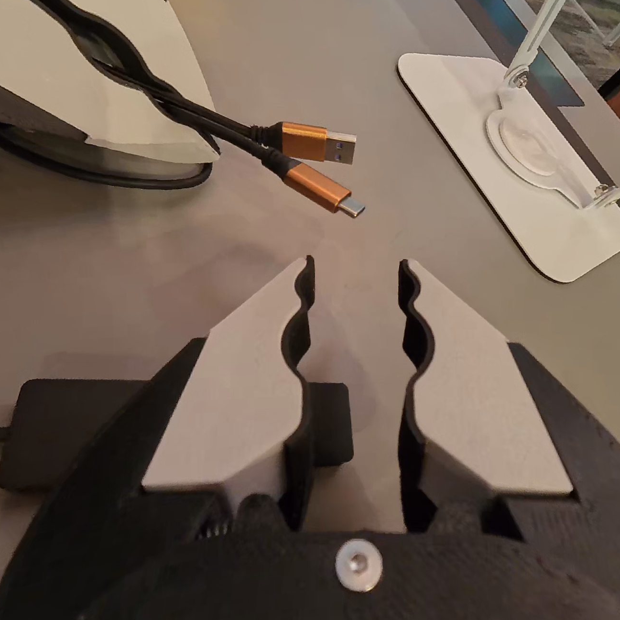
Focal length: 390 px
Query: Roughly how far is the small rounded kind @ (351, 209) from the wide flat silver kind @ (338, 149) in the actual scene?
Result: around 1.6 in
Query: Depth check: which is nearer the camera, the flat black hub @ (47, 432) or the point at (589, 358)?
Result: the flat black hub @ (47, 432)
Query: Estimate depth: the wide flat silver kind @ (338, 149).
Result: around 6.0 in
